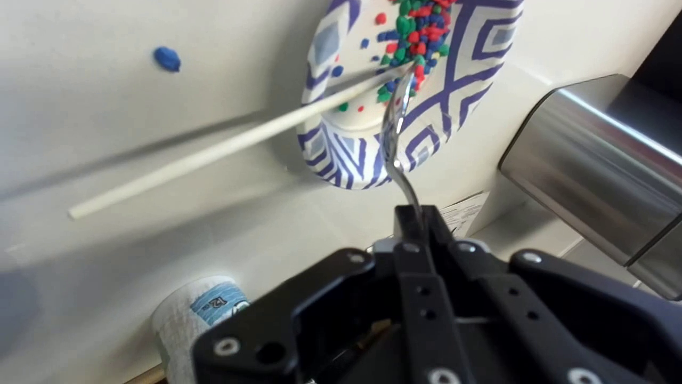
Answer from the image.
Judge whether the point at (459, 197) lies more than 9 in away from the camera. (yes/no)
Yes.

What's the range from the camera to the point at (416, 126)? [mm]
Approximately 256 mm.

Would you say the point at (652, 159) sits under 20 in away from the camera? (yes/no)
Yes.

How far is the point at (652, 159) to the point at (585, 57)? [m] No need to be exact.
roughly 0.13 m

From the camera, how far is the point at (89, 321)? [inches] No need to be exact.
Close to 9 in.

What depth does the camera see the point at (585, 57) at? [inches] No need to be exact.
About 16 in.

